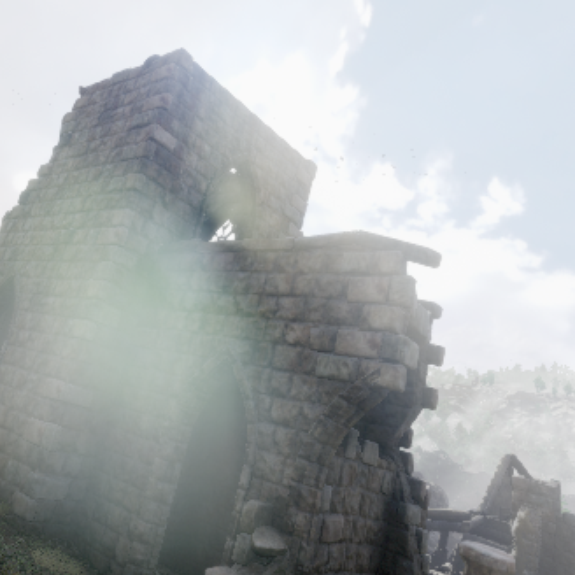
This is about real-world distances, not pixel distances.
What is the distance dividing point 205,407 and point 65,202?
6.09 metres

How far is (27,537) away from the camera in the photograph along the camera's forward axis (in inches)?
378

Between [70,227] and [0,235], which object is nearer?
[70,227]

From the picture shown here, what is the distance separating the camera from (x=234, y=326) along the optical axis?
10250 mm

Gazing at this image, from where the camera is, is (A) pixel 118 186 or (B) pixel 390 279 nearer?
(B) pixel 390 279

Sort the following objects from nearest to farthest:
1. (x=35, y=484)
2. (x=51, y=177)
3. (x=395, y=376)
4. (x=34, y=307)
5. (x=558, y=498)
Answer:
1. (x=395, y=376)
2. (x=35, y=484)
3. (x=34, y=307)
4. (x=51, y=177)
5. (x=558, y=498)

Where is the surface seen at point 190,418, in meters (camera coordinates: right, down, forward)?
(-1.82, 2.32, 10.31)

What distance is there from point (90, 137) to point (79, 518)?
8.83 metres

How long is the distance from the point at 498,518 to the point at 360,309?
84.7 feet

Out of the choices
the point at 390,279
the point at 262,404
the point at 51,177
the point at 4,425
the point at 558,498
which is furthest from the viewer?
the point at 558,498

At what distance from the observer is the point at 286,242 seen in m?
10.1

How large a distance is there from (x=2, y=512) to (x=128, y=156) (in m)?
7.54

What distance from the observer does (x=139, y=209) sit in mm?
11757

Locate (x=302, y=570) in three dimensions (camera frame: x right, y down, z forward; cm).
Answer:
(13, 384, 827)

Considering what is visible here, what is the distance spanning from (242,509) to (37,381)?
548 centimetres

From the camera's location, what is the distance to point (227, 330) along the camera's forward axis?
10.3m

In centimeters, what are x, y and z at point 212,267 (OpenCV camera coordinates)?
(-153, -44, 1108)

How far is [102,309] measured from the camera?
1109 centimetres

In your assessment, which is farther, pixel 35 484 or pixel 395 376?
pixel 35 484

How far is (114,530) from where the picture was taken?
1026cm

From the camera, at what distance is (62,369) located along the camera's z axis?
1094cm

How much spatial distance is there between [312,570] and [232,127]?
32.6 feet

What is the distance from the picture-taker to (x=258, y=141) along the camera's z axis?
14902mm
